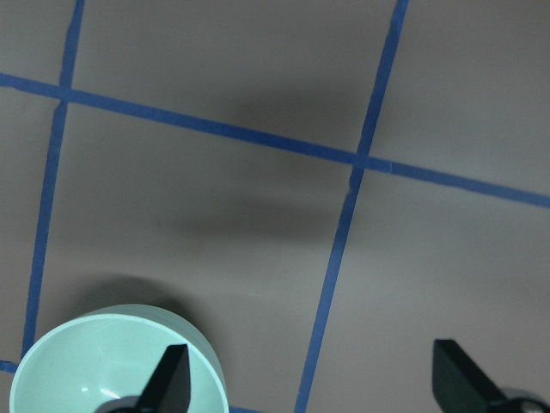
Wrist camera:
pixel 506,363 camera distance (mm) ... 330
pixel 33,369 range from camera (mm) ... 272
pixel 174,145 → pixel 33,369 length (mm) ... 184
